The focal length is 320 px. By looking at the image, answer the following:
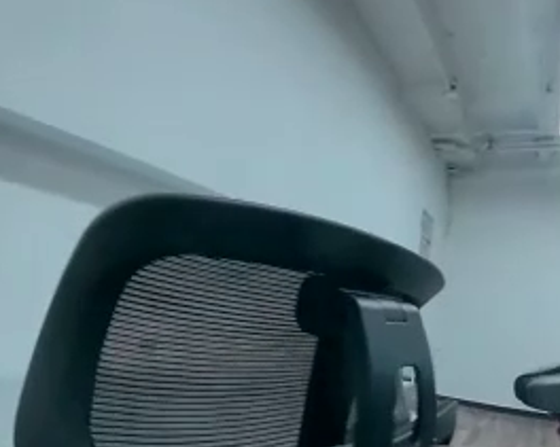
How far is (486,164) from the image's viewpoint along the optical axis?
349.4 centimetres

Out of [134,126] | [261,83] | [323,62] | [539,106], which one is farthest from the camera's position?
[539,106]

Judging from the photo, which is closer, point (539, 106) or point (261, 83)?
point (261, 83)

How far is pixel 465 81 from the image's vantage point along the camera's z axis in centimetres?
253.8

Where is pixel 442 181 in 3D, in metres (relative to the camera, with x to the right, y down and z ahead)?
(1.863, -0.570, 3.493)

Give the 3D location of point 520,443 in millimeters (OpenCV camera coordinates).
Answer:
(1972, 1888, 1782)

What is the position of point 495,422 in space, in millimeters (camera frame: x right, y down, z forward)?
(2061, 1987, 2282)

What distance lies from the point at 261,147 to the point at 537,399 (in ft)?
4.677

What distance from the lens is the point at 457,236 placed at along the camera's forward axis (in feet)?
11.498

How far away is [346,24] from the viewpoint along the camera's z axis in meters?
1.980

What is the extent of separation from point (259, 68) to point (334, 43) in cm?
70.0

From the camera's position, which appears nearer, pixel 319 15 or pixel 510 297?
pixel 319 15

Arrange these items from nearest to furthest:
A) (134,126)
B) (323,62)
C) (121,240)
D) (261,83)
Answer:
1. (121,240)
2. (134,126)
3. (261,83)
4. (323,62)

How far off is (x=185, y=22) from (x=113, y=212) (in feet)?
4.269

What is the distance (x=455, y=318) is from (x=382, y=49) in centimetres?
292.9

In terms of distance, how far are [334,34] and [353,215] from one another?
3.689ft

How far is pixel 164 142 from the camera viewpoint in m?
1.142

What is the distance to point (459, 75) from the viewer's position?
8.222 feet

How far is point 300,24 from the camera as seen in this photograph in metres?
1.650

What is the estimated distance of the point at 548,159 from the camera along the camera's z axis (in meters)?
2.896

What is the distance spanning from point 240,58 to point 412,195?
200.8cm

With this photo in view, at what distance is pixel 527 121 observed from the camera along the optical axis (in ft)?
8.637

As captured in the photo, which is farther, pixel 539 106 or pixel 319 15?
pixel 539 106
